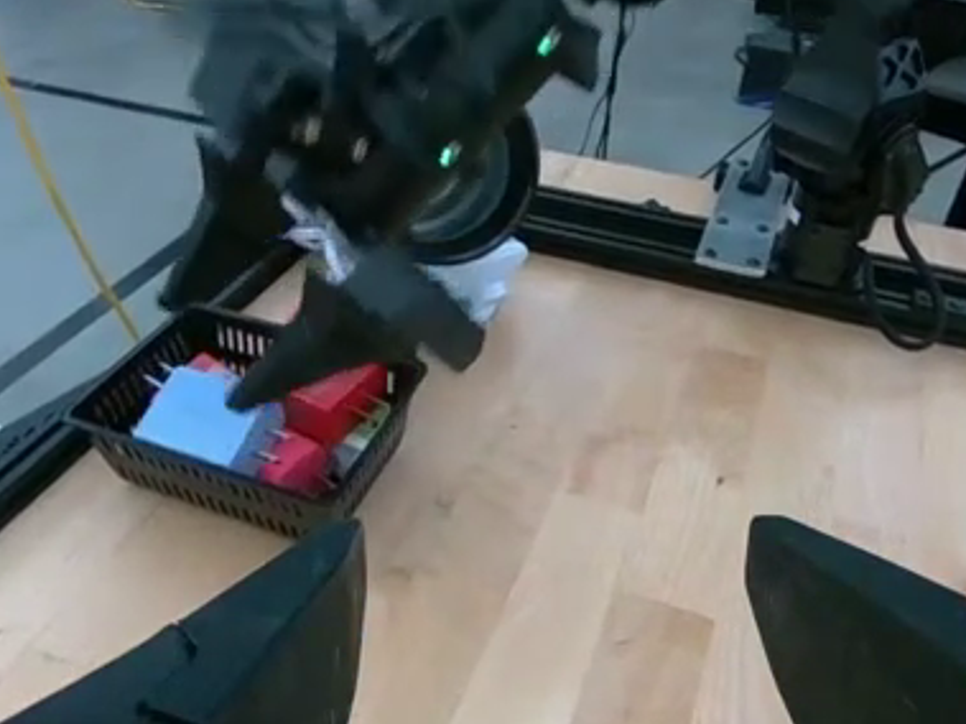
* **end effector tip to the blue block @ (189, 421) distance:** 32.7 cm
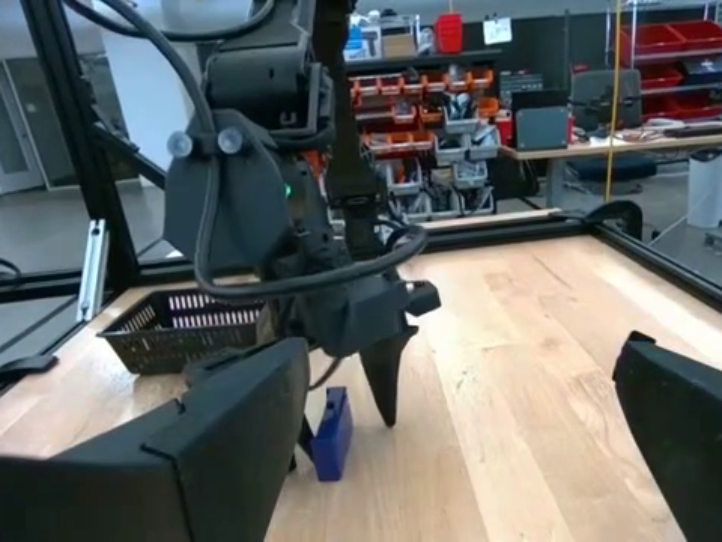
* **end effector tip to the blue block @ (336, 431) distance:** 24.8 cm
